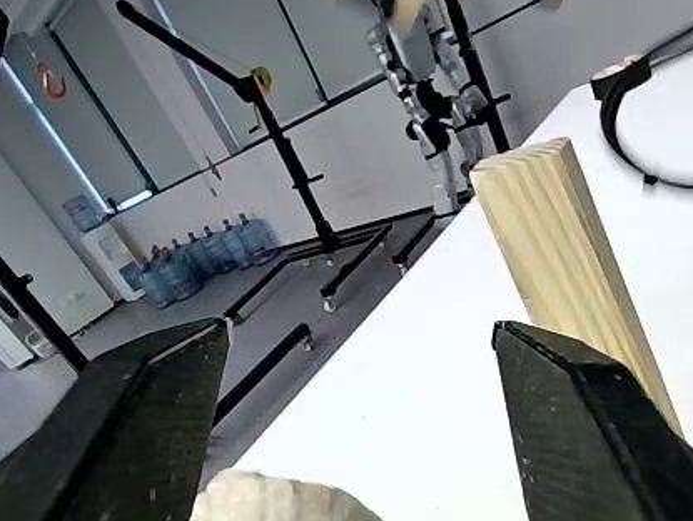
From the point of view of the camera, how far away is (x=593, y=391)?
65mm

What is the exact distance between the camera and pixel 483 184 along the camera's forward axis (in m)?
0.202

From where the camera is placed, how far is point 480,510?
344mm

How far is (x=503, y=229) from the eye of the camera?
0.203 metres

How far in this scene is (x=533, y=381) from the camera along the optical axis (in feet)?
0.264

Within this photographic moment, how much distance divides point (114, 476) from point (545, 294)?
179 millimetres

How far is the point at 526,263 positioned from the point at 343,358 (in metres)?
0.456

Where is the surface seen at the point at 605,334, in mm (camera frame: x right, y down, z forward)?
(102, 29, 193)

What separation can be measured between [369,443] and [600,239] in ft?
1.106

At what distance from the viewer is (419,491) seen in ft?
1.259

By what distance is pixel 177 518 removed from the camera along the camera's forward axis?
74mm

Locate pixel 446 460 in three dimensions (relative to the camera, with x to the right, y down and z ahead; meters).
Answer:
(0.082, 0.163, 0.400)

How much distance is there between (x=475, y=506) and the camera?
13.72 inches

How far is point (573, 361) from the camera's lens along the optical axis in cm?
7.1

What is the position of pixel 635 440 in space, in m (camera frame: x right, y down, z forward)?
(0.034, 0.021, 0.057)
